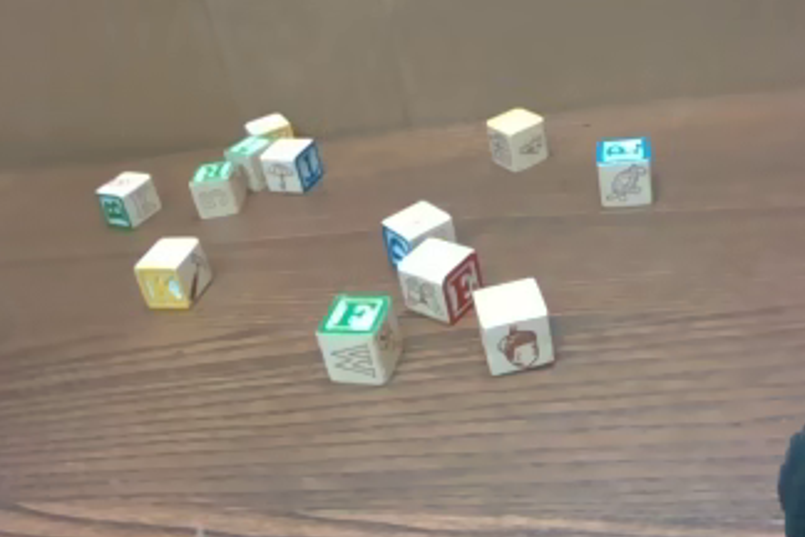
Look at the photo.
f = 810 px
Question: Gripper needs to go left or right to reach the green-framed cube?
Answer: left

